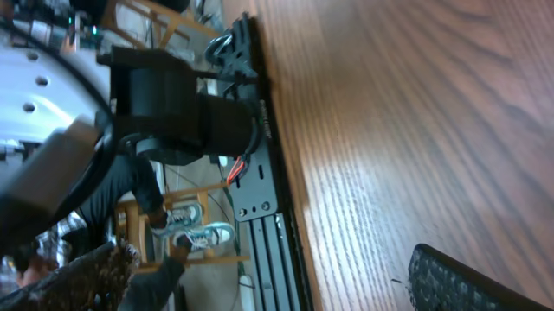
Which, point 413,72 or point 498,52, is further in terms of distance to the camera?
point 413,72

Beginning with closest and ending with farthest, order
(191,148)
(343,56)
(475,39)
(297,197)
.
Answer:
(475,39), (191,148), (343,56), (297,197)

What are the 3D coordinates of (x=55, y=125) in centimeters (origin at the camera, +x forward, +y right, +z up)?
(18.4, -14.5, 1.9)

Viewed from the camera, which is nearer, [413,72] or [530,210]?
[530,210]

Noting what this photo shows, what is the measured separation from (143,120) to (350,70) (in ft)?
0.60

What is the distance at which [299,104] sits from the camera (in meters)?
0.30

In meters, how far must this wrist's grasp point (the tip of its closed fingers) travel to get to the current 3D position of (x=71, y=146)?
0.15

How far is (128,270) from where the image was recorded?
0.298 feet

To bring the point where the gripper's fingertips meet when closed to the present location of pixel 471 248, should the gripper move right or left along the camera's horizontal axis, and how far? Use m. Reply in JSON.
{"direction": "right", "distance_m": 0.131}

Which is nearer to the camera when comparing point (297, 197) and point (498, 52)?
point (498, 52)

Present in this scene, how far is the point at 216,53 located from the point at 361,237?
0.930 ft

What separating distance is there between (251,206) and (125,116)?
15.4 cm

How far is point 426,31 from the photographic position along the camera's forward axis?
215mm

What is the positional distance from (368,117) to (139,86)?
7.27 inches

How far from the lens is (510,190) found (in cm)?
17.3

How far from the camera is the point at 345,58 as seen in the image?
0.869ft

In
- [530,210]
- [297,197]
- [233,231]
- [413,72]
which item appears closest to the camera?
[530,210]

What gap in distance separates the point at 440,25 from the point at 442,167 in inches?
4.17

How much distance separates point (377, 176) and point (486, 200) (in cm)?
7.5

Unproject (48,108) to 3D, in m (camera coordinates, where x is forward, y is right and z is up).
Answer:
(0.179, -0.146, 0.029)

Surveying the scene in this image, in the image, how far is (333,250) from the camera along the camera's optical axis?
0.26 m

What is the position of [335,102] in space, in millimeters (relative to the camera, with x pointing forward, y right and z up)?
(269, 58, 50)

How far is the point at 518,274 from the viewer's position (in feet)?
0.55

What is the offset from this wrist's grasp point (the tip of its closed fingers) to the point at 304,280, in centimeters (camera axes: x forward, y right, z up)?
(17.8, 2.9, -8.8)

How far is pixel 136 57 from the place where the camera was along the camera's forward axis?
0.670 ft

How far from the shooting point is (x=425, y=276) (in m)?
0.09

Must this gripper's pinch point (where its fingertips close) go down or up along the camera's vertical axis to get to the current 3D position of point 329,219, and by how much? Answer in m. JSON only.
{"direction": "down", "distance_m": 0.027}
